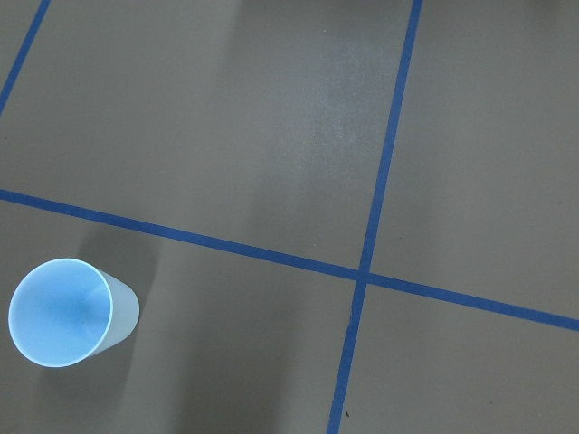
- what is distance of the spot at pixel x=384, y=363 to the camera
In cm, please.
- ~37.0 cm
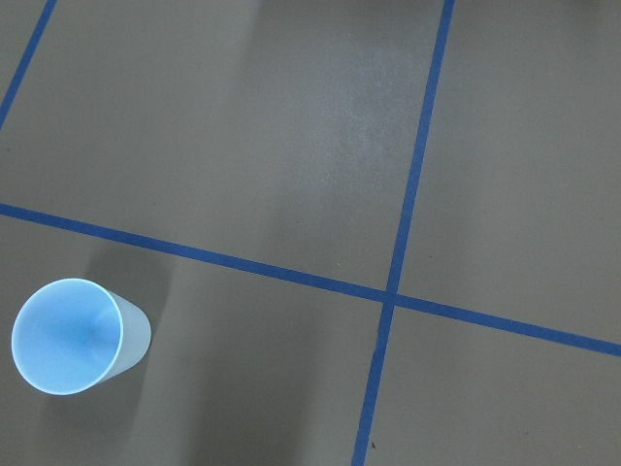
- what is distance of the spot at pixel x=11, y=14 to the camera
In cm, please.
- ~45.7 cm
